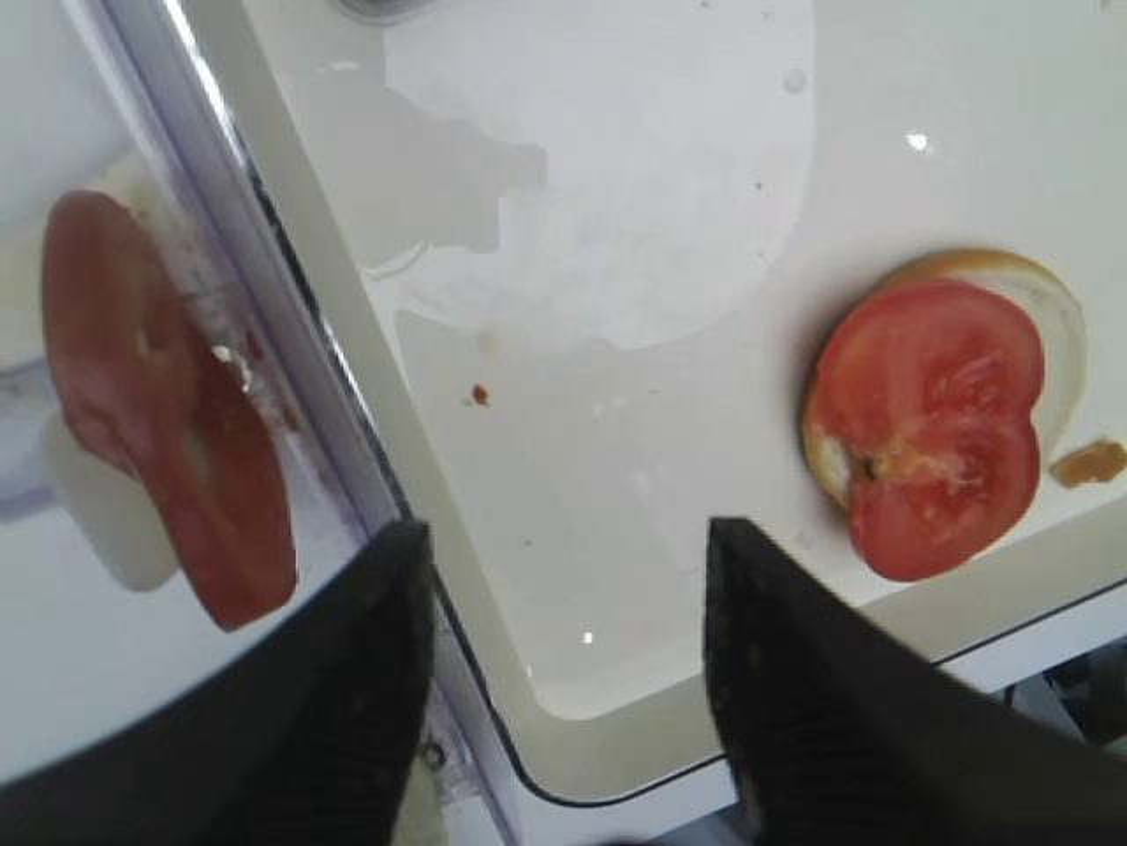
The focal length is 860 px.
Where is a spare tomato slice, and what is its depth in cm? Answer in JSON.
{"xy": [169, 452], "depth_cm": 15.2}
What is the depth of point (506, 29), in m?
0.193
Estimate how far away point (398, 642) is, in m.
0.099
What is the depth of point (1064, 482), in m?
0.286
